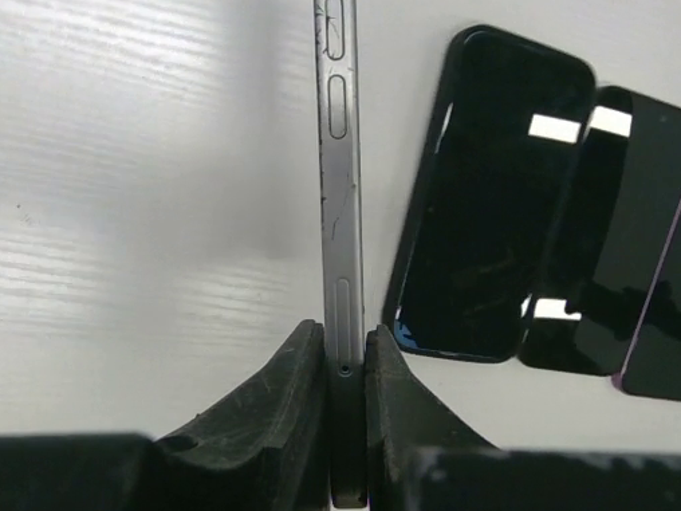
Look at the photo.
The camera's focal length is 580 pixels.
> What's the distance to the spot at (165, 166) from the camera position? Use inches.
9.5
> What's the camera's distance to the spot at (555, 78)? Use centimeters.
26.6
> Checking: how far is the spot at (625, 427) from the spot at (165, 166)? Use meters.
0.295
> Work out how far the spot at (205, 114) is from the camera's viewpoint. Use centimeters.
24.1
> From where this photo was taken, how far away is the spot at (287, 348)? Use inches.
4.8
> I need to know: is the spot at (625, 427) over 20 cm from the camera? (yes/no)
yes
